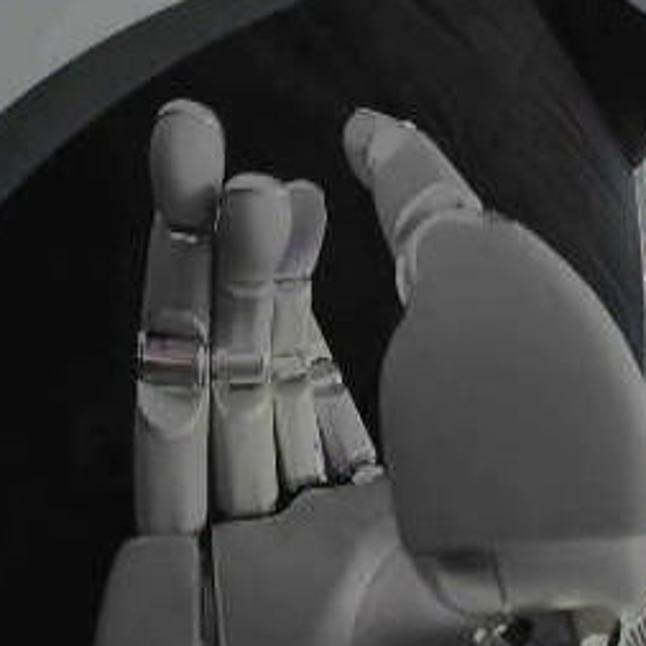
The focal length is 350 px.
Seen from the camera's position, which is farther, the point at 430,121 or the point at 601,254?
the point at 601,254

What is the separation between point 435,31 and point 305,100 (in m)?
0.726

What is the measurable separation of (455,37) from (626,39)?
1.788m

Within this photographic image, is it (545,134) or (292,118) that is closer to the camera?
(292,118)

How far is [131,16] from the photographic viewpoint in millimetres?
170

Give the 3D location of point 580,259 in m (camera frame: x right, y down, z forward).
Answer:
(1.102, -0.204, 1.186)

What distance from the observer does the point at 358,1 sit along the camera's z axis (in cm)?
98.9

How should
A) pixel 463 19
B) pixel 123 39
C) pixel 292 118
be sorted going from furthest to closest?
pixel 463 19, pixel 292 118, pixel 123 39

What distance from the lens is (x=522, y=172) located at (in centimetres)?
113.4

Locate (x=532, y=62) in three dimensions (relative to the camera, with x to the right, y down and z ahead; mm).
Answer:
(1123, -1154, 1421)

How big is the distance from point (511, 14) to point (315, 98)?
1.597 meters

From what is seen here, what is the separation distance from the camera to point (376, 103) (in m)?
0.919

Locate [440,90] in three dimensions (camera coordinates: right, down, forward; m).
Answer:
(0.398, -0.658, 1.043)

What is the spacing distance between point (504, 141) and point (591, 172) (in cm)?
82.8

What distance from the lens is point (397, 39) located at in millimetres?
1017

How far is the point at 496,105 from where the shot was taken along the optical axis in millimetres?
1167

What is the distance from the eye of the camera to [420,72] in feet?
3.360

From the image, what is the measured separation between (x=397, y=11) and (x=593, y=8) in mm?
1907

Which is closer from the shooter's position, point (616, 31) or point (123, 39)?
point (123, 39)

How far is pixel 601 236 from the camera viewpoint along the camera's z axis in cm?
131.8

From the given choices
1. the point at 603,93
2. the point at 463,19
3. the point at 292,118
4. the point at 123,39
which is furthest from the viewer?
the point at 603,93

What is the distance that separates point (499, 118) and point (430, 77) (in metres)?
0.354

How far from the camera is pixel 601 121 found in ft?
5.628
